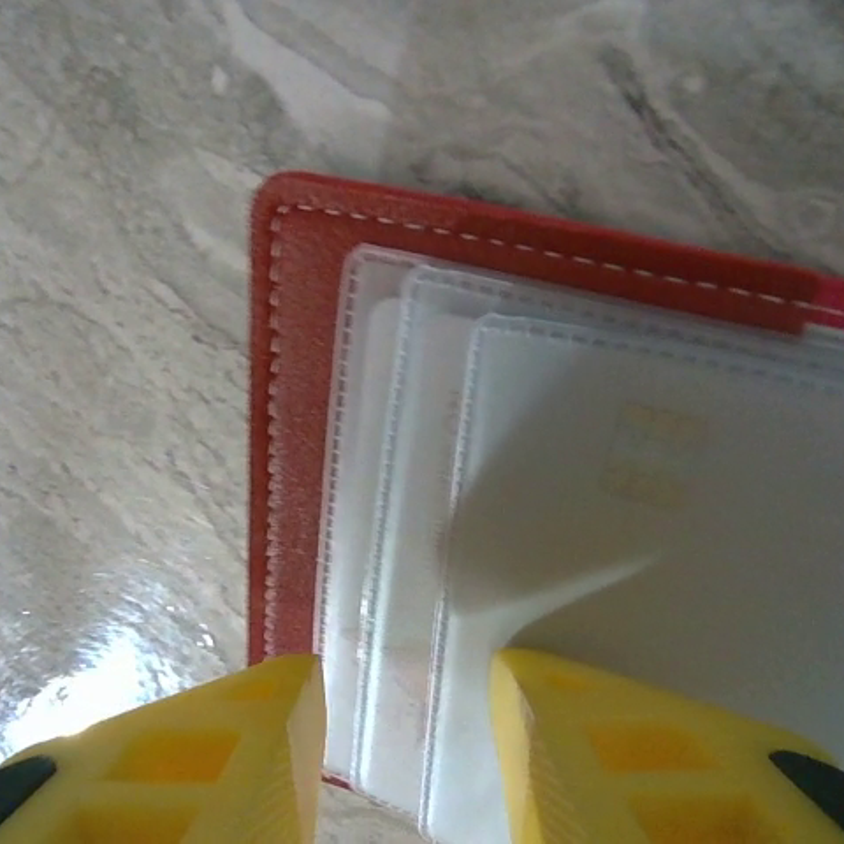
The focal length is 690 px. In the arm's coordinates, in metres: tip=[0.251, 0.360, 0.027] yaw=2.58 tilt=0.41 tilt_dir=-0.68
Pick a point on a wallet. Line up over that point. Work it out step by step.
Wallet: at (667, 465)
Spot straight below the gripper: (423, 664)
Error right in the picture ≈ 0.028 m
Error up in the picture ≈ 0.036 m
Picture right, in the arm's axes = (cos(yaw), sin(yaw)) = (cos(2.58), sin(2.58)) = (-0.846, 0.533)
Picture up, in the arm's axes = (-sin(yaw), cos(yaw)) = (-0.533, -0.846)
Move = error right * picture right + error up * picture up = 0.028 * (-0.846, 0.533) + 0.036 * (-0.533, -0.846) = (-0.043, -0.016) m
Target = tip + move = (0.251, 0.360) + (-0.043, -0.016) = (0.208, 0.344) m
Length of the move = sqrt((-0.043)^2 + (-0.016)^2) = 0.046 m
Lined up before the move (within 0.02 m)? 0.046 >= 0.02, so no
